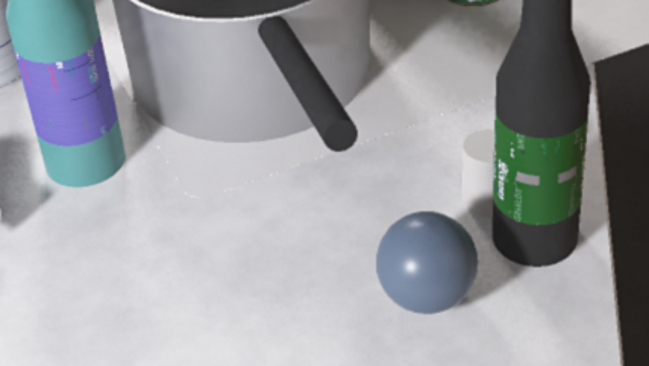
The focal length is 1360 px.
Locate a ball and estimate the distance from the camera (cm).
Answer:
(426, 261), 84.9 cm

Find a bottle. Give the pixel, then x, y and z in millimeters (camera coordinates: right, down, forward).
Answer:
[542, 119], at (134, -39, 831)

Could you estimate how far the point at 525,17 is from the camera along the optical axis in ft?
2.650

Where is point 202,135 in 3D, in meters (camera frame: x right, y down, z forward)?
(-0.093, -0.036, 1.036)

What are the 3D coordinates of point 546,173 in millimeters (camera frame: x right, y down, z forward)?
(142, -6, 861)

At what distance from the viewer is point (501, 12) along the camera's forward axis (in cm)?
113.8

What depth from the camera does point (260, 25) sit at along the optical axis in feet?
3.141

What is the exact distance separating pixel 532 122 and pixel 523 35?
0.182 feet

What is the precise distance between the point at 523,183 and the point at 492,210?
0.087m

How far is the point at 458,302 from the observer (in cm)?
87.7

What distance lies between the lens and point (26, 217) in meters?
0.988

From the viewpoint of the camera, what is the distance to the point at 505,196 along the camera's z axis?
0.890 m

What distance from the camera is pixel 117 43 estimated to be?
44.81 inches

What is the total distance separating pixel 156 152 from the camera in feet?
3.385
